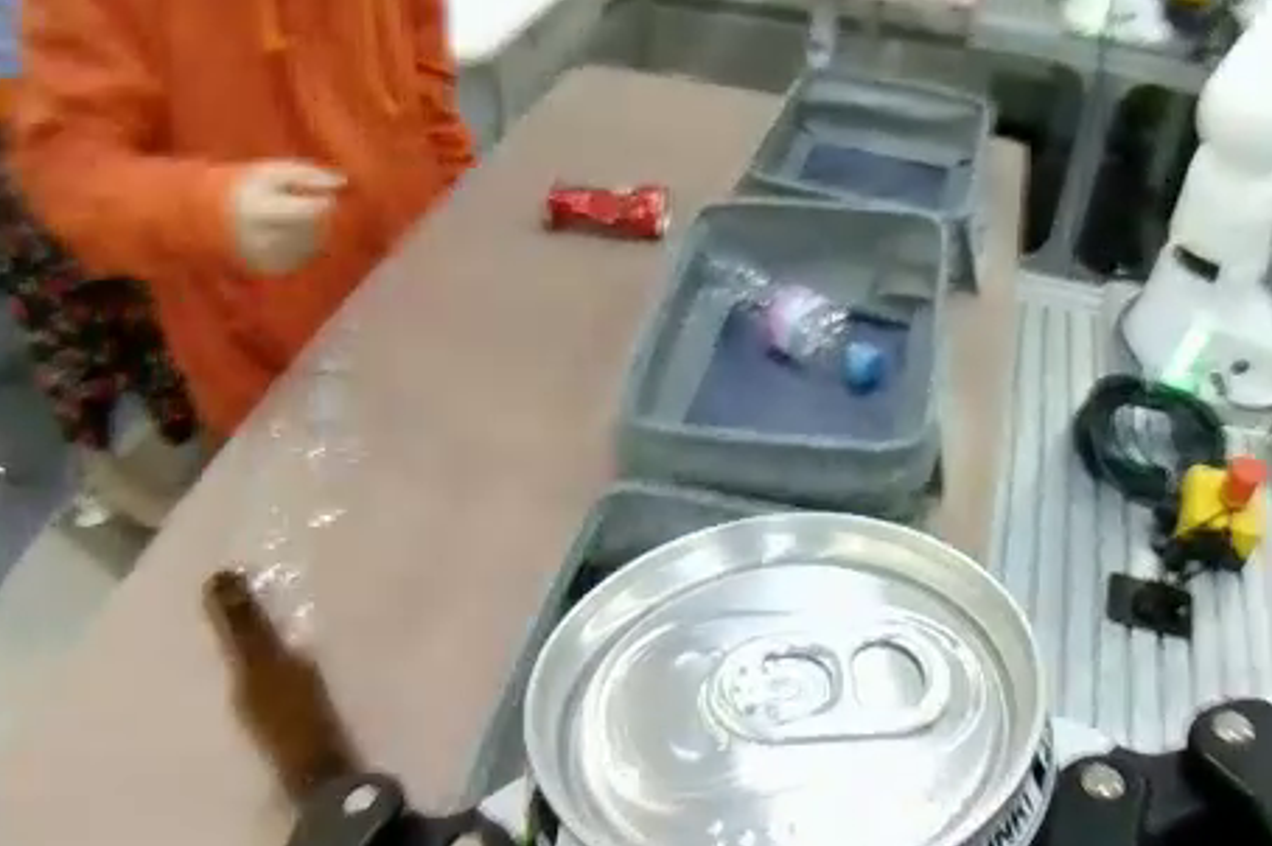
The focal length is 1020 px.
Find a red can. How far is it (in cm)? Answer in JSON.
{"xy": [628, 211], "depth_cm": 96.4}
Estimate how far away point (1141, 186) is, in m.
2.544
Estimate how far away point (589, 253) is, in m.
0.956
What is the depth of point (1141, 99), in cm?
244.0
